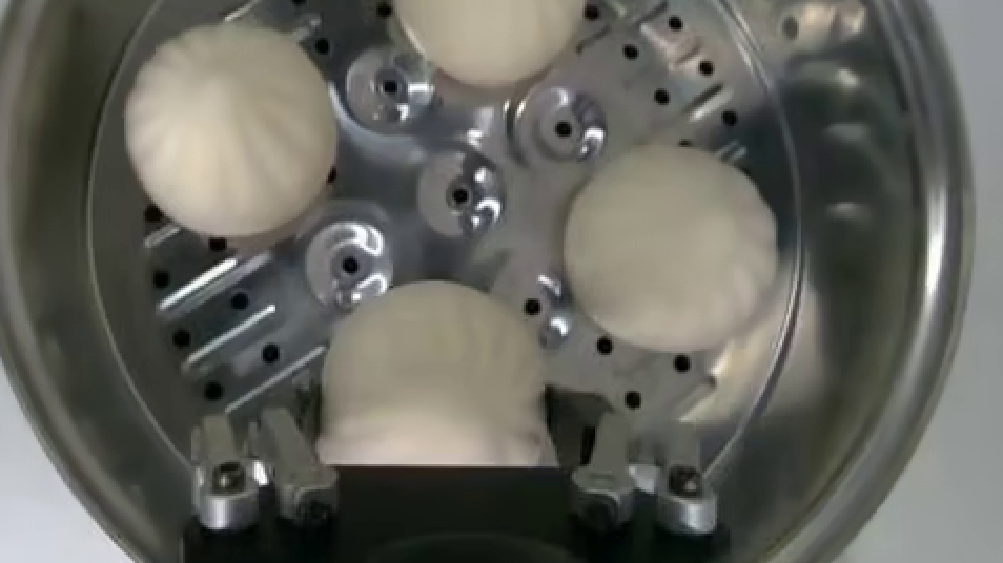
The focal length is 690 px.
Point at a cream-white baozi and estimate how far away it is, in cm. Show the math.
Location: (232, 122)
Endpoints: (230, 24), (230, 236)
Size in the image = 236 − 24 = 212 px
True size ≈ 7.6 cm
Depth = focal length × true size ÷ size in the image = 690 × 7.6 ÷ 212 = 24.7 cm
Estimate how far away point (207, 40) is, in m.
0.240
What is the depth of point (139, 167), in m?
0.241
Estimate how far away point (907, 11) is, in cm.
21.5
